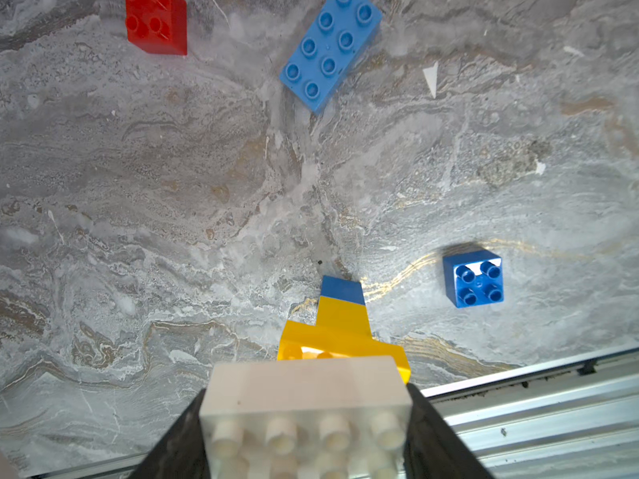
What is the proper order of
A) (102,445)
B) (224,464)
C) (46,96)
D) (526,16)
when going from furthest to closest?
(102,445)
(46,96)
(526,16)
(224,464)

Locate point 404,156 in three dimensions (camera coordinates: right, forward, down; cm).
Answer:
(6.1, 19.8, -5.6)

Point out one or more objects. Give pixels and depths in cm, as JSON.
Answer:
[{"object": "part-built spoon", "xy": [339, 319], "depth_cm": 16.3}]

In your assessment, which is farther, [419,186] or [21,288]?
[21,288]

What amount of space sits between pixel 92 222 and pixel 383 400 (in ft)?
0.889

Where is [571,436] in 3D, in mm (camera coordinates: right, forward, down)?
(211, 232, 155)

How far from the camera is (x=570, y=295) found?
0.690 feet

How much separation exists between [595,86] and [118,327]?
411 millimetres

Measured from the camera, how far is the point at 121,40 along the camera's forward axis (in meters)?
0.194

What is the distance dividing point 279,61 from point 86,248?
0.225 m

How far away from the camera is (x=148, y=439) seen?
0.274m

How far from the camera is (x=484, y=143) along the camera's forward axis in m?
0.192

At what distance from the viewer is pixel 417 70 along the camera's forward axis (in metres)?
0.186

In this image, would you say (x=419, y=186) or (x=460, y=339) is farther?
(x=460, y=339)

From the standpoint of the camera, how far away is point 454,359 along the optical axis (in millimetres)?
228

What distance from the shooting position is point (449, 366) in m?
0.229

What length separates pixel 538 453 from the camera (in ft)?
0.780

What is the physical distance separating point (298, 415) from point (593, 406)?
28.9 centimetres
